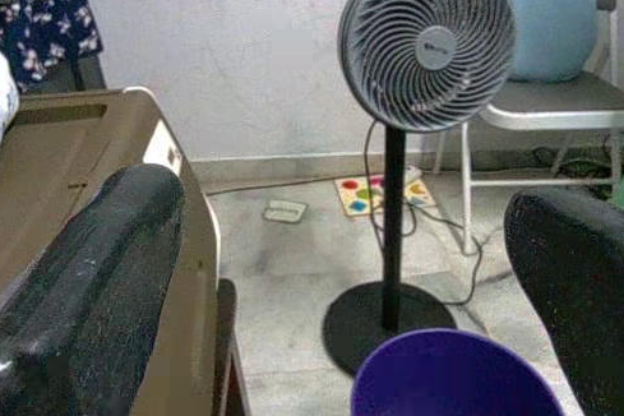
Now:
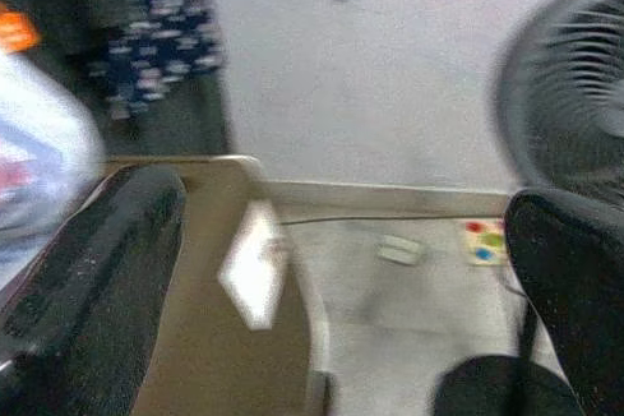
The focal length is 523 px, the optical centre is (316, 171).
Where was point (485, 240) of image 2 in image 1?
[358, 195]
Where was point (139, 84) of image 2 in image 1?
[26, 64]
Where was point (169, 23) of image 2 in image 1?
[39, 7]
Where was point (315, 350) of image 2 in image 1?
[216, 243]
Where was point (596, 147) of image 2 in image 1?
[417, 79]
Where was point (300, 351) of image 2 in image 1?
[204, 237]
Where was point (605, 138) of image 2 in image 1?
[419, 71]
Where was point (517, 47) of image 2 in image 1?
[352, 4]
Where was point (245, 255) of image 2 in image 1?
[154, 154]
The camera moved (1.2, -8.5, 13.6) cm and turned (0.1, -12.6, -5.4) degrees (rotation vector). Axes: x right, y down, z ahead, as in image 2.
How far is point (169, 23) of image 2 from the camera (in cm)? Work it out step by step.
Same point in image 1: (39, 7)
Lens distortion: small
Corrected for the turn = (39, 7) rotated by (-0.1, 12.6, 5.4) degrees = (187, 3)
Shift in y = 3 − 23 = -20 px
Pixels from centre = 3 − 171 = -168 px
Depth = (focal length × move down − pixels from centre × move ahead) / shift = (523 × (-8.5) − (-168) × 13.6) / (-20) = (-4445.5 − (-2284.8)) / (-20) = -2160.7 / (-20) = 108.0 cm
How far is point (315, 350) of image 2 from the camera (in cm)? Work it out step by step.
Same point in image 1: (216, 243)
Lens distortion: small
Corrected for the turn = (216, 243) rotated by (-0.1, 12.6, 5.4) degrees = (326, 238)
Shift in y = 238 − 350 = -112 px
Pixels from centre = 238 − 171 = 67 px
Depth = (focal length × move down − pixels from centre × move ahead) / shift = (523 × (-8.5) − 67 × 13.6) / (-112) = (-4445.5 − 911.2) / (-112) = -5356.7 / (-112) = 47.8 cm
